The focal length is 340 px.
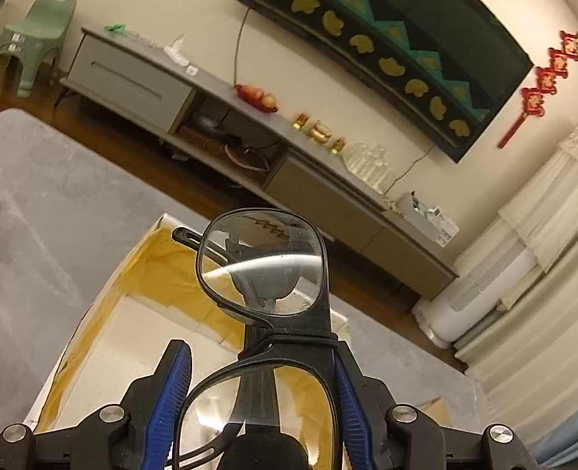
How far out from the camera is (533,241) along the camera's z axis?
152.9 cm

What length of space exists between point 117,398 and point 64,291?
0.129m

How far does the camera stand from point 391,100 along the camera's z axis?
61.62 inches

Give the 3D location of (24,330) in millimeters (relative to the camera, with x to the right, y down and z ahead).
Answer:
(-242, 85, 235)

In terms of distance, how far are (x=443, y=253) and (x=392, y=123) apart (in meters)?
0.834

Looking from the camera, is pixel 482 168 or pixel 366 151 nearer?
pixel 366 151

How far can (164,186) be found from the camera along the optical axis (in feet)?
4.662

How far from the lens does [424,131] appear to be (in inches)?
64.53

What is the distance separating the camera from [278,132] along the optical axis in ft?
4.693

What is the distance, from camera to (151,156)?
153.3cm

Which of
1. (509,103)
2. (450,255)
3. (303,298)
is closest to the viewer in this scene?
(303,298)

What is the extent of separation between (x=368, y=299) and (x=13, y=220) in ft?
5.549

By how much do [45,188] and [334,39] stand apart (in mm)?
1445

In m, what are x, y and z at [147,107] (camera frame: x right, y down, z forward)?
(-0.610, -0.574, 1.341)

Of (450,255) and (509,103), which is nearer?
(509,103)

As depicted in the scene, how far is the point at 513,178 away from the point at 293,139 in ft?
4.835

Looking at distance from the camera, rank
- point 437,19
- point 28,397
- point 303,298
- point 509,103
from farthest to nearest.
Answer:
point 509,103 > point 437,19 > point 28,397 > point 303,298

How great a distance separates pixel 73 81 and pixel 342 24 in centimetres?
127.6

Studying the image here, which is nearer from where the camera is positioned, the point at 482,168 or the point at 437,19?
the point at 437,19

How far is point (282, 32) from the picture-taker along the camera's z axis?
1479mm

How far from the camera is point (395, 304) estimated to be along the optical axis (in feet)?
6.453

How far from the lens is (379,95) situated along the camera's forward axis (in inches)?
64.77

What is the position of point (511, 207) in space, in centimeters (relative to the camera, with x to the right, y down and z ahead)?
(129.3, -18.0, 167.6)
